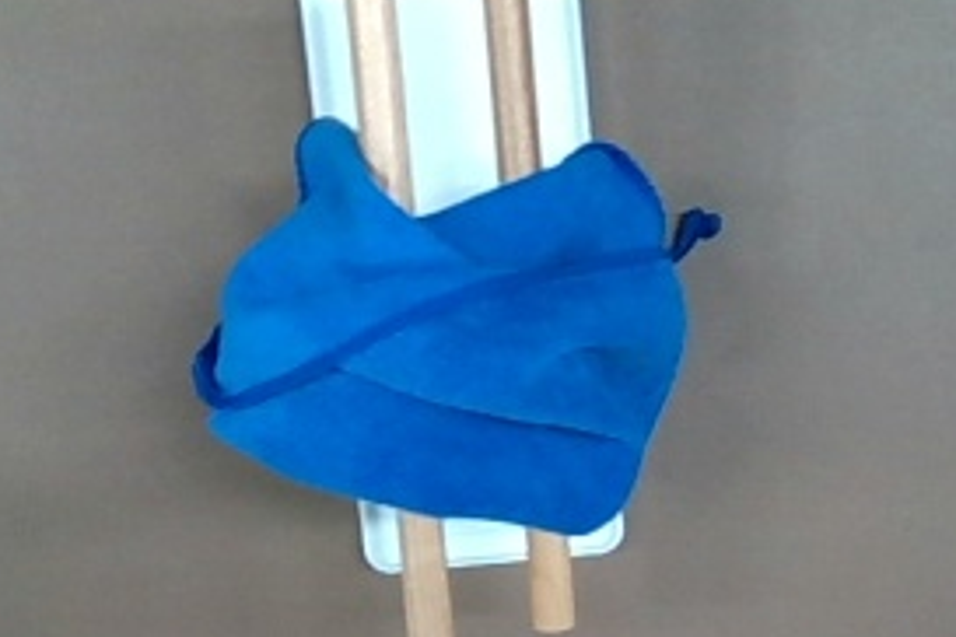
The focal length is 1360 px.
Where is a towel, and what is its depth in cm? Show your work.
Location: (463, 362)
Edge pixels: (395, 506), (486, 193)
Apparent size = √((486 − 395)² + (506 − 193)²) = 326 px
Physical size ≈ 9.9 cm
Depth = focal length × physical size ÷ apparent size = 1360 × 9.9 ÷ 326 = 41.3 cm
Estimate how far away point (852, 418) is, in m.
0.543
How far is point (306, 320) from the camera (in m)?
0.394
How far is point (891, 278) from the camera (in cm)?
53.3
